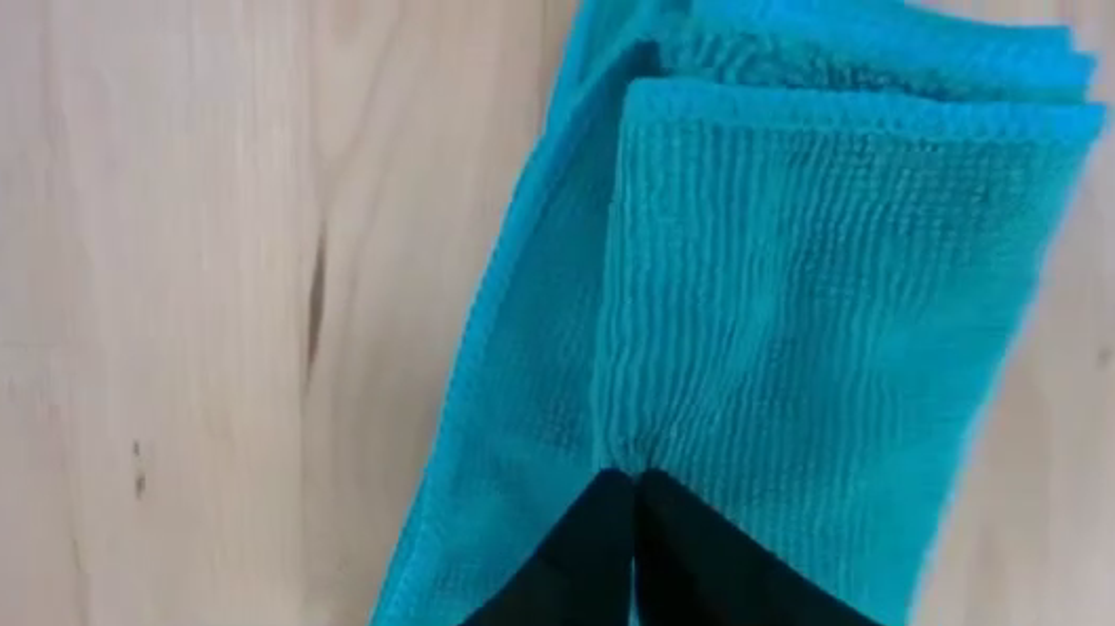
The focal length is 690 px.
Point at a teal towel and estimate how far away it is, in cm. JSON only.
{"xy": [804, 169], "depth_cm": 11.3}
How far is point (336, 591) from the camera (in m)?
0.14
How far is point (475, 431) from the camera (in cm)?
12.9
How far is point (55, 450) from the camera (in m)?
0.14
